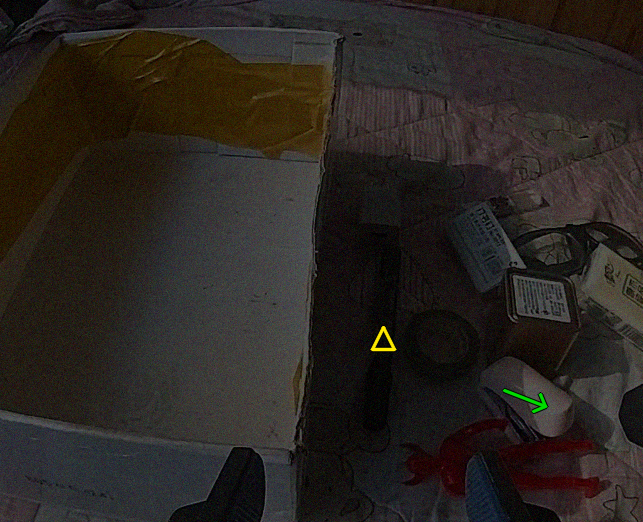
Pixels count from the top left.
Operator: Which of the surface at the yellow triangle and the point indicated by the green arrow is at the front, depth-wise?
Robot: the point indicated by the green arrow
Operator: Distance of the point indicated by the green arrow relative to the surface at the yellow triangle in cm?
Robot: 10.6 centimeters
